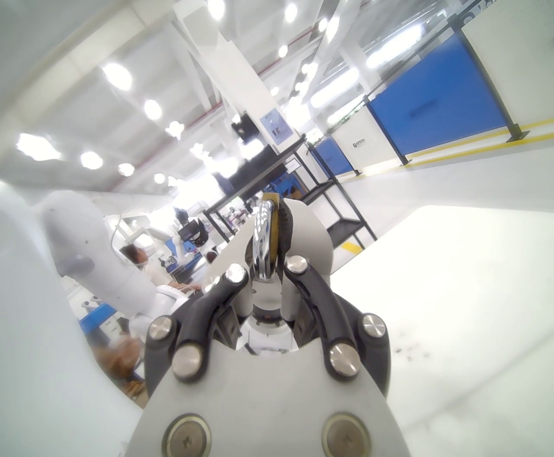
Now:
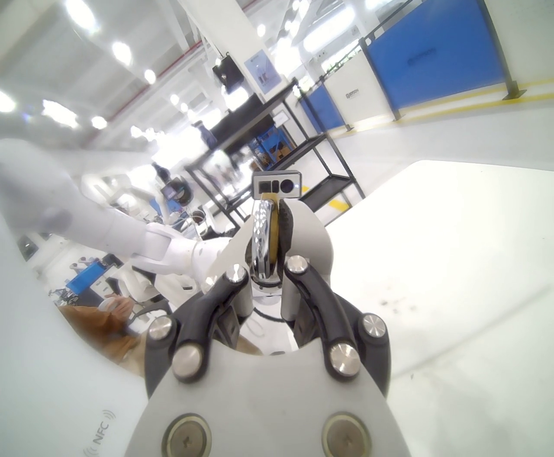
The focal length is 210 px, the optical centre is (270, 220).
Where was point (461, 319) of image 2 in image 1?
[474, 364]
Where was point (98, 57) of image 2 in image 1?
[131, 113]
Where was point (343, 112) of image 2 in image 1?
[351, 159]
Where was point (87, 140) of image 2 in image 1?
[114, 184]
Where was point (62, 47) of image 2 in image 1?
[101, 104]
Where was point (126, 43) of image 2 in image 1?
[157, 102]
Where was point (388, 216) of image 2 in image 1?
[398, 259]
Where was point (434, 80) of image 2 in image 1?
[436, 128]
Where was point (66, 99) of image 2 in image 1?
[100, 148]
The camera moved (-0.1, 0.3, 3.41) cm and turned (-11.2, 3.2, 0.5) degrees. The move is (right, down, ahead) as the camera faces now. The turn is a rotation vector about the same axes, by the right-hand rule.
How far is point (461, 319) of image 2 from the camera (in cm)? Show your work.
Same point in image 1: (474, 364)
Lens distortion: too large to triangulate
Depth ≈ 27.0 cm
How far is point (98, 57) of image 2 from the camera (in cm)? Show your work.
Same point in image 1: (131, 113)
Lens distortion: too large to triangulate
Depth ≈ 275.1 cm
